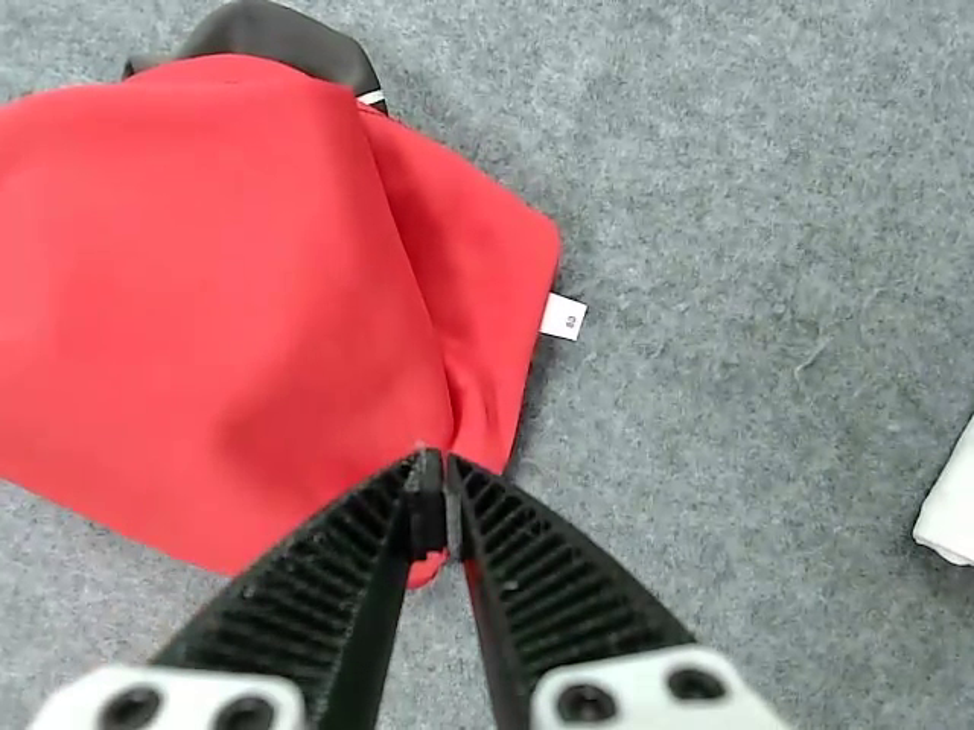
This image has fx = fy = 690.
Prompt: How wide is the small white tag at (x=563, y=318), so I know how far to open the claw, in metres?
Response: Approx. 0.015 m

